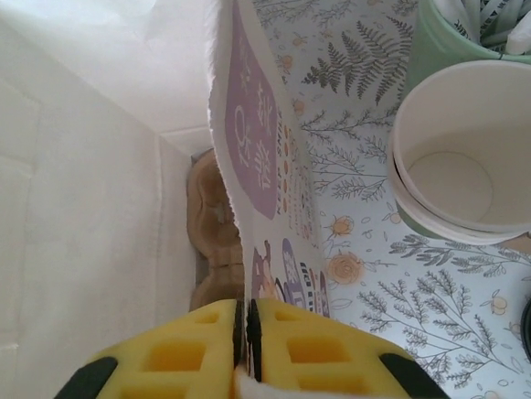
The paper bag @ <91, 67> is on the left or the right of the end effector? Answer in JSON.
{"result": "left"}
Per the end effector's camera, does it need to go up or down to point at the paper bag @ <91, 67>? Answer in JSON.
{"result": "up"}
How far must the end effector move forward until its tips are level with the paper bag @ <91, 67>? Answer in centimeters. Roughly is fine. Answer in JSON.
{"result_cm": 14}
